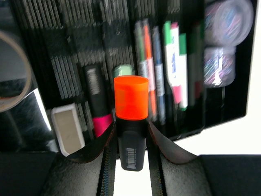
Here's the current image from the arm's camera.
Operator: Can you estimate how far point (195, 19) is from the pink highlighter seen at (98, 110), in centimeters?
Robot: About 18.6 centimeters apart.
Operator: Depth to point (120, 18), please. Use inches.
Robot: Estimated at 8.3 inches.
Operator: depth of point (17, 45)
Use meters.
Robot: Estimated at 0.156 meters.
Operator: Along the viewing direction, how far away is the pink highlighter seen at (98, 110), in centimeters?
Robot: That's 22.8 centimeters.
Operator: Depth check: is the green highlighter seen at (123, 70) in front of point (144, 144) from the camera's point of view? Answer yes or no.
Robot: No.
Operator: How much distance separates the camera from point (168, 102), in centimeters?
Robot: It's 26.6 centimeters away.
